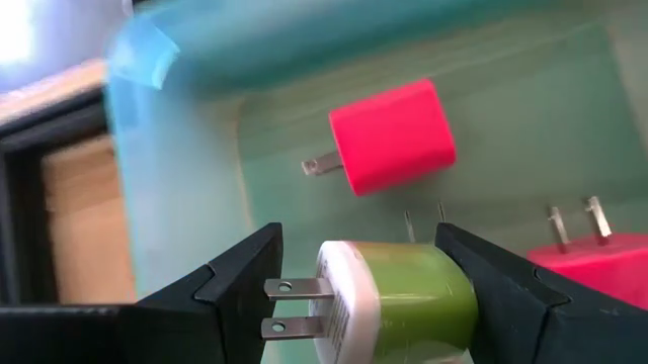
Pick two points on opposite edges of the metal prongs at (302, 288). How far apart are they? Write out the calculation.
Real size ≈ 1.7 cm
Endpoints: (264, 290), (331, 288)
Size in pixels = √((331 − 264)² + (290 − 288)²) = 67 px
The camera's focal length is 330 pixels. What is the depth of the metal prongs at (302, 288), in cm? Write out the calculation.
Distance = focal length × real size / size in pixels = 330 × 1.7 / 67 = 8.4 cm
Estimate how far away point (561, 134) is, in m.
0.138
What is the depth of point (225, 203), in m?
0.170
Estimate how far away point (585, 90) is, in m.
0.138
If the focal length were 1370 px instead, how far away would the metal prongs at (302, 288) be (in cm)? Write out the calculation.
Distance = focal length × real size / size in pixels = 1370 × 1.7 / 67 = 34.8 cm
